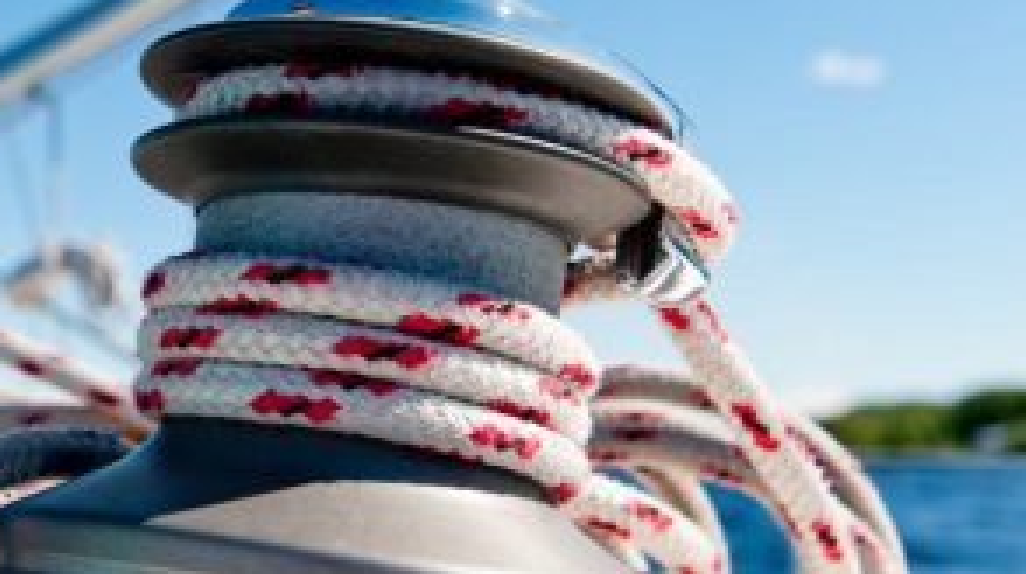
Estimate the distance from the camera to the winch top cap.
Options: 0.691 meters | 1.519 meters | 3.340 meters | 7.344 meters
0.691 meters
